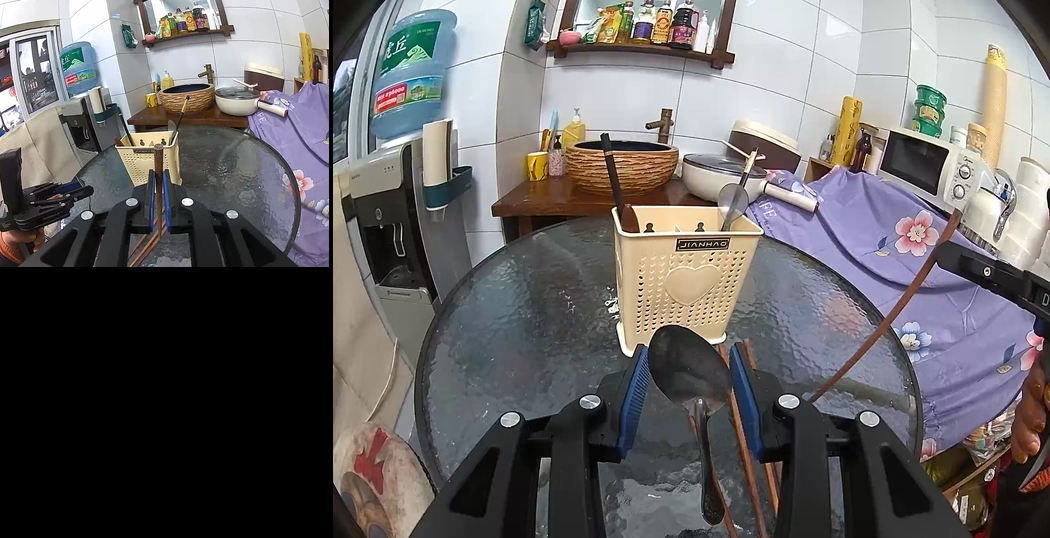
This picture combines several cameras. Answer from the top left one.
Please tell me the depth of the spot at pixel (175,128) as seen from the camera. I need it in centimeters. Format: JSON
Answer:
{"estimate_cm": 33.5}
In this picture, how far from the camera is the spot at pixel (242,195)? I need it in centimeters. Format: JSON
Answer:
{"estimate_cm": 31.3}
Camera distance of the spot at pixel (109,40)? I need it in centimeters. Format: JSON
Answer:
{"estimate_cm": 83.8}
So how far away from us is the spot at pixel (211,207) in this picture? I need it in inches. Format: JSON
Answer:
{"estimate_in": 12.0}
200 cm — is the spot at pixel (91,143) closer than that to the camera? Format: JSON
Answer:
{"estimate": true}
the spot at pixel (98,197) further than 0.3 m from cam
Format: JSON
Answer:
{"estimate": true}
